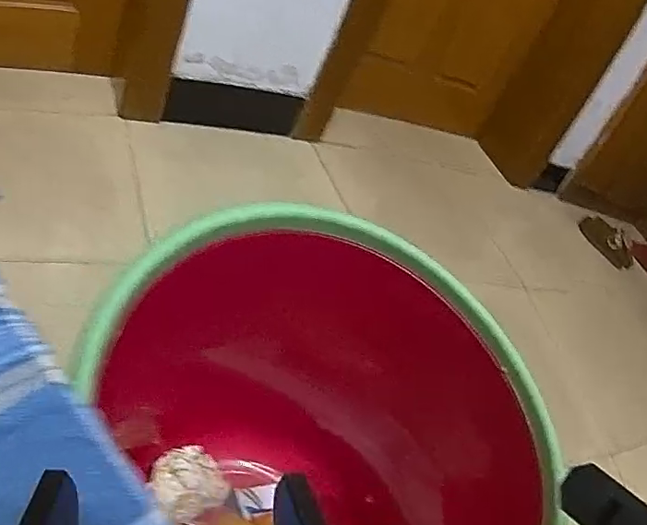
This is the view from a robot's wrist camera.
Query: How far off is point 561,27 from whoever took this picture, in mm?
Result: Approx. 1703 millimeters
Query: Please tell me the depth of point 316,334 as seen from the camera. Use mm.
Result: Approx. 359 millimeters
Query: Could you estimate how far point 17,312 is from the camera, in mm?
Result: Approx. 183 millimeters
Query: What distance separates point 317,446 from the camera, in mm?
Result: Approx. 435 millimeters
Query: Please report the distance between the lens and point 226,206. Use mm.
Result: Approx. 1186 millimeters
